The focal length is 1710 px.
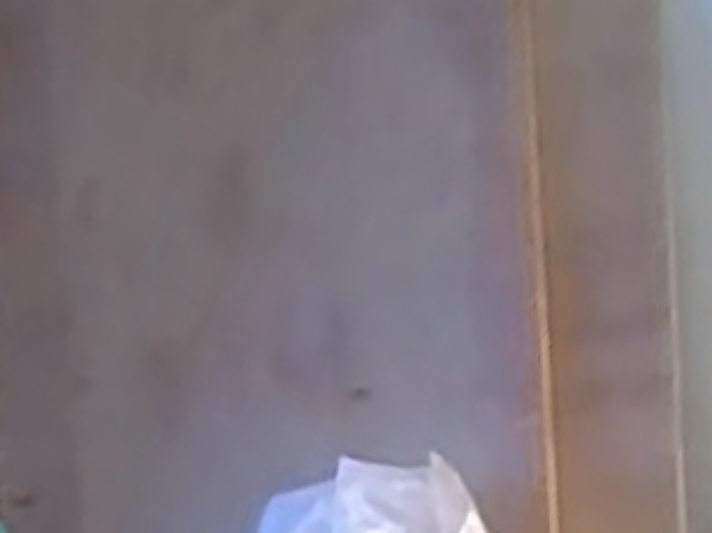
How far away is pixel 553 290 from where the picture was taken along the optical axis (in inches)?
42.97

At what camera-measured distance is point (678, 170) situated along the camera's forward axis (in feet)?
3.573

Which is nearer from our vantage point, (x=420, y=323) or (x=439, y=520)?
(x=439, y=520)

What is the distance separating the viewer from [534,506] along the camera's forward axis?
106.3 cm

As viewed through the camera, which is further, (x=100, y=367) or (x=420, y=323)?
(x=100, y=367)

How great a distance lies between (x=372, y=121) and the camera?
3.690 ft

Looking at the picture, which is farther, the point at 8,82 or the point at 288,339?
the point at 8,82

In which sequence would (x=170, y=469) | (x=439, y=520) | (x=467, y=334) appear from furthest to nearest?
1. (x=170, y=469)
2. (x=467, y=334)
3. (x=439, y=520)

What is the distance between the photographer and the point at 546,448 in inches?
42.17

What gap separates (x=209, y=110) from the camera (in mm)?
1195

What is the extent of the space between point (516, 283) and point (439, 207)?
7.1 centimetres

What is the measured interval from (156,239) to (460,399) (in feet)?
0.849

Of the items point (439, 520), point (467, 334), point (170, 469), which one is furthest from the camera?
point (170, 469)

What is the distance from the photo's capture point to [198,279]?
1.188 meters

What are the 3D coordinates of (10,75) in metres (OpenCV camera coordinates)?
(-0.264, -0.146, 1.309)

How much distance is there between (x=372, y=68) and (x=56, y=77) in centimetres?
28.4

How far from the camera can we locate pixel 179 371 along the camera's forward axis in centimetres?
121.0

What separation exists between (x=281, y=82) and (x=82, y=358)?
26.3 centimetres

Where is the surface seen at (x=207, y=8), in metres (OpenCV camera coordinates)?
(-0.105, -0.183, 1.214)

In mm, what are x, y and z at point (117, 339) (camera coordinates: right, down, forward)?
(-173, 53, 1236)

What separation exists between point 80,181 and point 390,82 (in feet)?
0.863

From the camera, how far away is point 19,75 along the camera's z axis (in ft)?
4.285

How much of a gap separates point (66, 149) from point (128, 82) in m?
0.071
